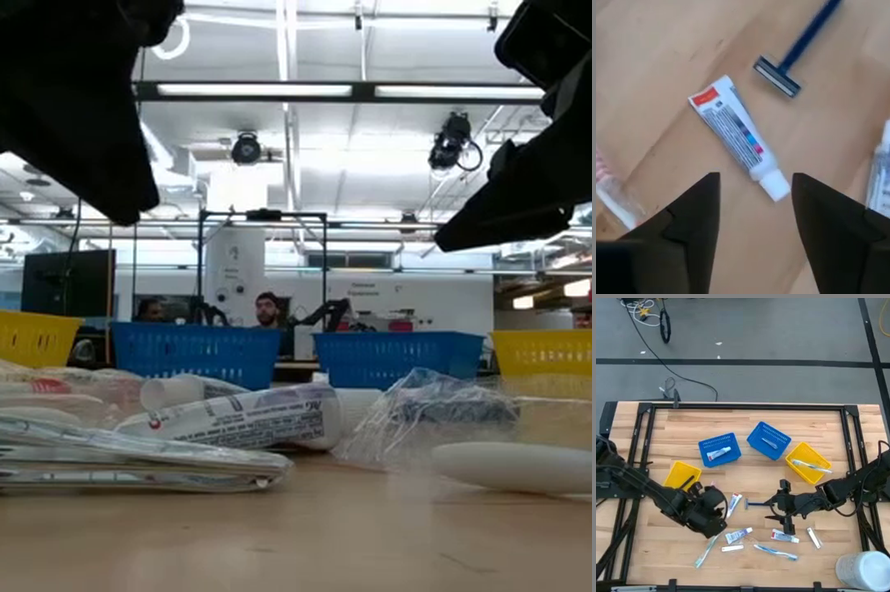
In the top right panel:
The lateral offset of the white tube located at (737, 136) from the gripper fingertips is 0.7 cm left.
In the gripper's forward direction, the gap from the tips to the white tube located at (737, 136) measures 9.4 cm.
